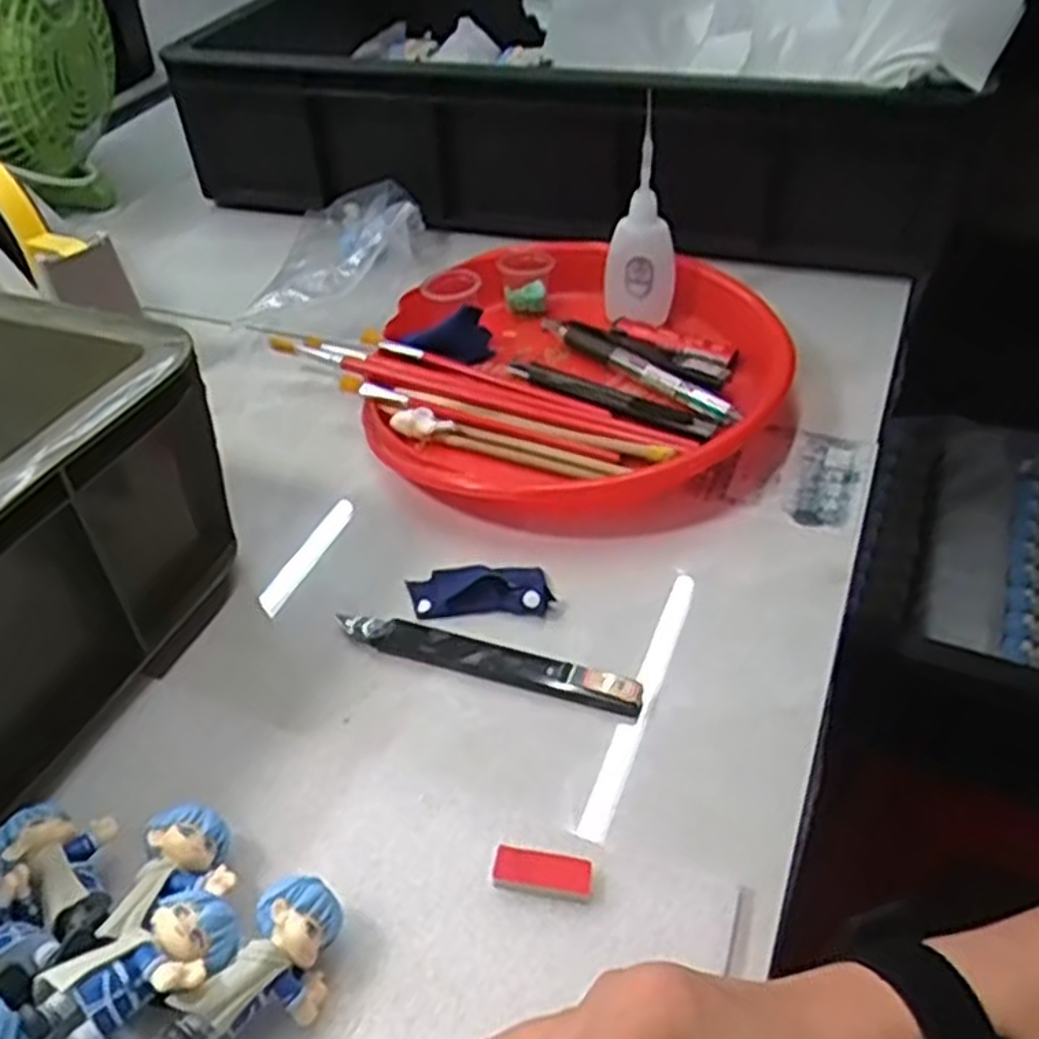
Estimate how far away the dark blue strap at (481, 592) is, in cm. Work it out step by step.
Edges: (408, 595), (552, 591)
True size across the line of sight ≈ 6.7 cm
Size in pixels = √((552 − 408)² + (595 − 591)²) = 144 px
Focal length ≈ 930 px
Distance from the camera = focal length × true size / size in pixels = 930 × 6.7 / 144 = 43.3 cm
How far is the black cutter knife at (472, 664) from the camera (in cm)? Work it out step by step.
Edges: (338, 620), (642, 700)
True size across the line of sight ≈ 13.8 cm
Size in pixels = √((642 − 338)² + (700 − 620)²) = 314 px
Distance from the camera = focal length × true size / size in pixels = 930 × 13.8 / 314 = 40.9 cm
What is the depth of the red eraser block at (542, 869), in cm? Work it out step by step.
Edges: (492, 863), (594, 882)
True size across the line of sight ≈ 3.7 cm
Size in pixels = √((594 − 492)² + (882 − 863)²) = 104 px
Distance from the camera = focal length × true size / size in pixels = 930 × 3.7 / 104 = 33.1 cm
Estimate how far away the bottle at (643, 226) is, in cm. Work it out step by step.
Edges: (648, 90), (648, 326)
True size across the line of sight ≈ 14.9 cm
Size in pixels = 326 − 90 = 236 px
Distance from the camera = focal length × true size / size in pixels = 930 × 14.9 / 236 = 58.7 cm
